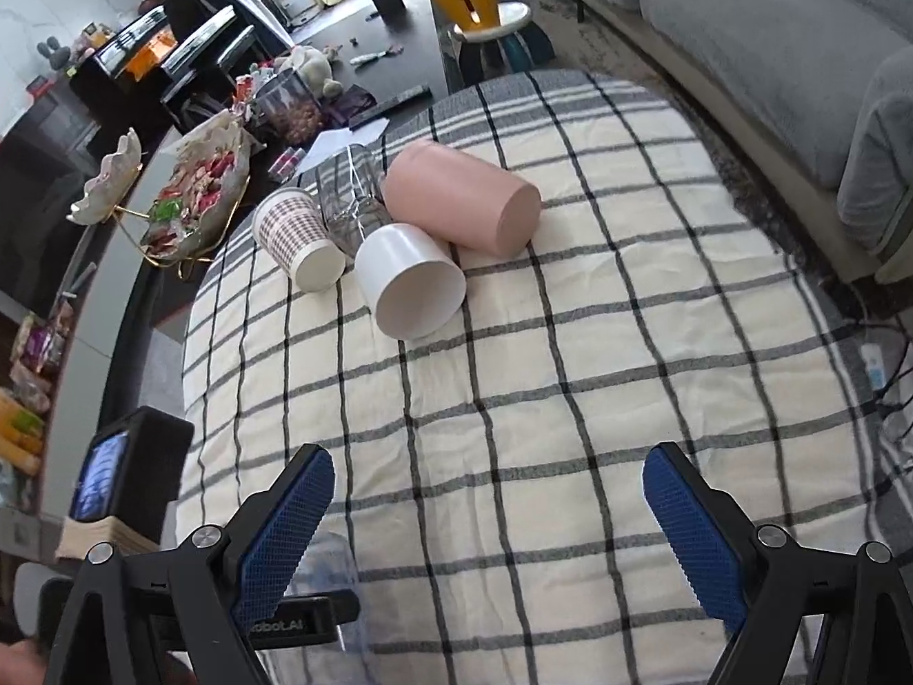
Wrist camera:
> From the cloth at pixel (620, 376), how far is the grey sofa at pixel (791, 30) (centimeters)? Use a full sentence.
The 3D distance between the cloth and the grey sofa comes to 74.1cm.
> the white cup at pixel (410, 288), width
Use centimeters. Use a full sentence.
The width across the white cup at pixel (410, 288) works out to 6.4cm.
> How far back from the lens is the checked paper cup at pixel (296, 247) (centimeters)? Use a full sentence.
The z-distance from the camera to the checked paper cup at pixel (296, 247) is 32.9cm.
> Which is farther away in this picture, the pink cup at pixel (460, 199) or the snack tray? Use a full sentence.
Seen from the camera, of the pink cup at pixel (460, 199) and the snack tray the further one is the snack tray.
> Which is the more distant of the white cup at pixel (410, 288) and the grey sofa? Use a full sentence.
Measured from the camera, the farther of the white cup at pixel (410, 288) and the grey sofa is the grey sofa.
